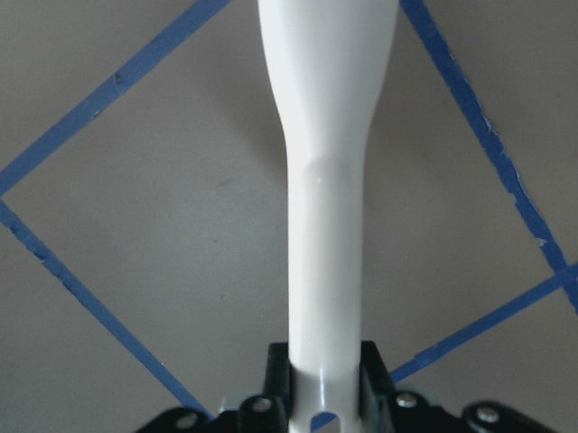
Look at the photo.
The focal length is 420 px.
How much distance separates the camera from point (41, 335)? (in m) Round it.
0.25
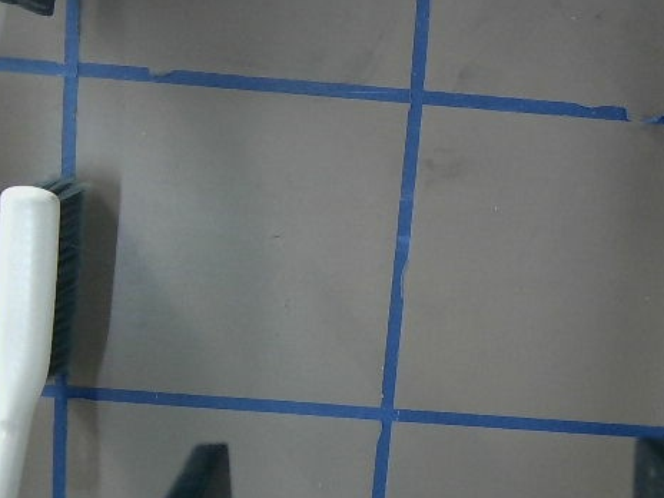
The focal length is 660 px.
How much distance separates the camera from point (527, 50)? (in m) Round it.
0.45
